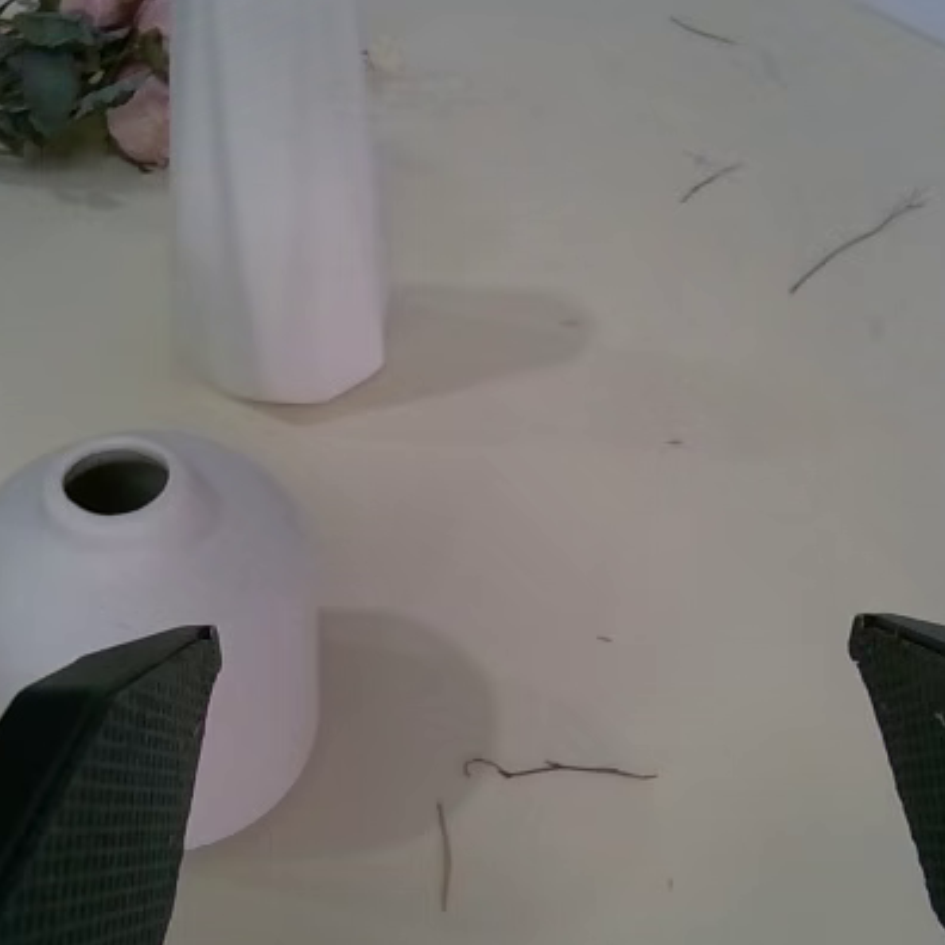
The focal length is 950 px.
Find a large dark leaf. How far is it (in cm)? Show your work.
Position in the image: (48, 72)
Edge pixels: (40, 51), (64, 126)
Size in pixels = sqrt((64 - 40)**2 + (126 - 51)**2) = 79 px
True size ~ 2.9 cm
Distance from the camera = focal length * true size / size in pixels = 950 * 2.9 / 79 = 34.9 cm
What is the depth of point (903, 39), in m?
0.617
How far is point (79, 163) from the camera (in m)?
0.401
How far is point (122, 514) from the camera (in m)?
0.188
